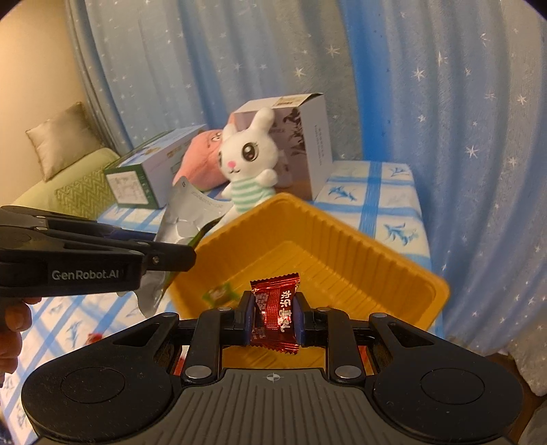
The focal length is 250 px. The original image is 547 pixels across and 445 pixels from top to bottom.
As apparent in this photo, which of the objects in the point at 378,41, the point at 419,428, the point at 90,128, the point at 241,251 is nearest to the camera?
the point at 419,428

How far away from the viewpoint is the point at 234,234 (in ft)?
1.151

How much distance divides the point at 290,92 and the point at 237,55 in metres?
0.237

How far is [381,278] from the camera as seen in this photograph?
0.866ft

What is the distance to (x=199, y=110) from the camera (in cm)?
79.7

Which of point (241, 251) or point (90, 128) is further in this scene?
point (90, 128)

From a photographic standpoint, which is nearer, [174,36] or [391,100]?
[391,100]

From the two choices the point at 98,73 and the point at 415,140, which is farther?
the point at 98,73

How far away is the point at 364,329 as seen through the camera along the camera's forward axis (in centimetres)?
8.4

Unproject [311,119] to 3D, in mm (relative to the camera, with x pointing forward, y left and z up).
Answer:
(418, -70, 209)

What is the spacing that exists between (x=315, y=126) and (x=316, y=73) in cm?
16.2

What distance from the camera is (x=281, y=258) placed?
37.1cm

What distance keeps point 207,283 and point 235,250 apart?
0.061m

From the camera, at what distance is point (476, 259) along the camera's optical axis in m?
0.495

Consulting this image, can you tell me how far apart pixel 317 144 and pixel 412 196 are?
206 millimetres

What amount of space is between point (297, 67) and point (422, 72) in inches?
10.84

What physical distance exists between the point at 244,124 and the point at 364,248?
1.028ft

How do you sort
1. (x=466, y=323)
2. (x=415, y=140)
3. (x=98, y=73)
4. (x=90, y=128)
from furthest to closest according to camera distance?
(x=90, y=128) > (x=98, y=73) > (x=466, y=323) > (x=415, y=140)

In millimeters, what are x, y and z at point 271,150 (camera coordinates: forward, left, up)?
(390, 1, 138)

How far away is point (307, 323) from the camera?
96 millimetres

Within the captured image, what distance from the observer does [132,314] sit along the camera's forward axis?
34.8 centimetres

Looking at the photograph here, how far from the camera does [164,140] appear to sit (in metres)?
0.636

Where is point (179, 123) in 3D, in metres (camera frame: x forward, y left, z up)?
(0.881, 0.359, 0.441)
